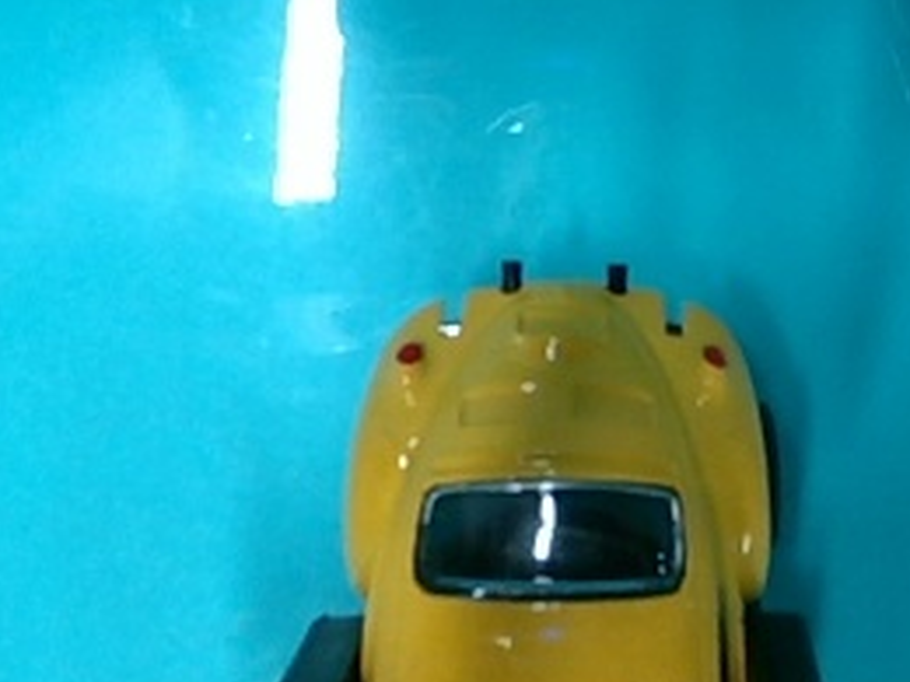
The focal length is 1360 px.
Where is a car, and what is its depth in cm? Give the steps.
Pixel: (554, 529)
Endpoints: (365, 631), (743, 631)
Span in the image = 743 - 365 = 378 px
Actual span ≈ 4.0 cm
Distance = focal length · actual span / span in the image = 1360 · 4.0 / 378 = 14.4 cm
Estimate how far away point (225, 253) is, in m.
0.180
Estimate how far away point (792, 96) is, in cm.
18.0
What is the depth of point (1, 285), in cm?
18.0
